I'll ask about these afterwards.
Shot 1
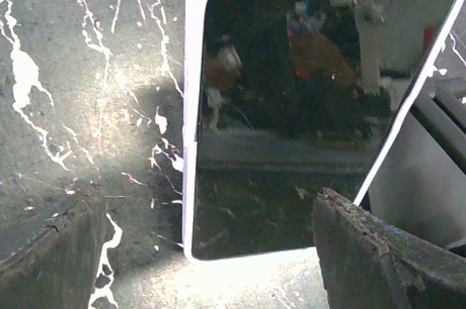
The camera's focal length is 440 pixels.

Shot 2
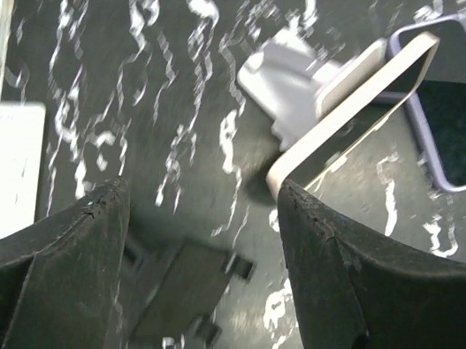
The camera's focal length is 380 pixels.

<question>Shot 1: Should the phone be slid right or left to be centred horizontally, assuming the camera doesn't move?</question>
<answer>left</answer>
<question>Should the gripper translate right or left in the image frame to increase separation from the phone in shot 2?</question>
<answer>left</answer>
